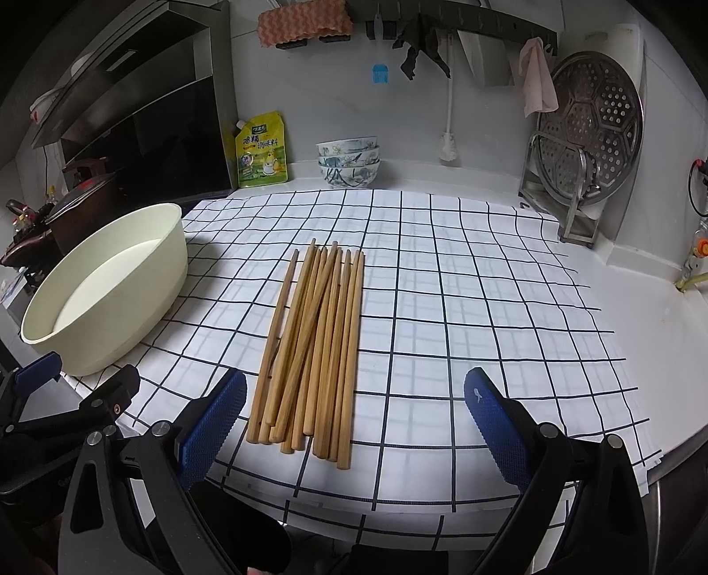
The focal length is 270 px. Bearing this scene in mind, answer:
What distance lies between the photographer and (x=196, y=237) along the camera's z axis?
1.261 ft

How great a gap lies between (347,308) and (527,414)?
192 millimetres

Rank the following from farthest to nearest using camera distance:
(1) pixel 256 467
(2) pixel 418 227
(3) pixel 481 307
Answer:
(2) pixel 418 227 → (3) pixel 481 307 → (1) pixel 256 467

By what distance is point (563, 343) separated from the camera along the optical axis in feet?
0.677

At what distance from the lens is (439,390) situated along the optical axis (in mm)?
187

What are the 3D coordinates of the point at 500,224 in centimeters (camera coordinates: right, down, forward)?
(22.6, -12.1, 37.0)

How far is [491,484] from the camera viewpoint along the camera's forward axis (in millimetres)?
127

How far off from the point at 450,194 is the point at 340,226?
0.261 meters

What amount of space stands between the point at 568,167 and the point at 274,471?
57.4 centimetres

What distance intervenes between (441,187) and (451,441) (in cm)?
50.8

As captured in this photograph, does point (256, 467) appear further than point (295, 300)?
No

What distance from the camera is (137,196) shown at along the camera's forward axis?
566 millimetres

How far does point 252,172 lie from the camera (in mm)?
548

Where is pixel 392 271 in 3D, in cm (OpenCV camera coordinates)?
(4.0, -3.3, 29.6)

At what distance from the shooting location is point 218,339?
227 millimetres

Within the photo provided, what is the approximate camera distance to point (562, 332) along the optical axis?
0.707 feet

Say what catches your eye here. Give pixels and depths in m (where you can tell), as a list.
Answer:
- yellow seasoning pouch [261,151]: 0.528 m
- round perforated steel steamer plate [594,128]
- pink waffle-textured cloth [306,21]
- dark range hood [146,111]
- chopsticks [318,346]: 0.216 m
- white tabletop [619,301]

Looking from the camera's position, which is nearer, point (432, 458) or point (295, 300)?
point (432, 458)
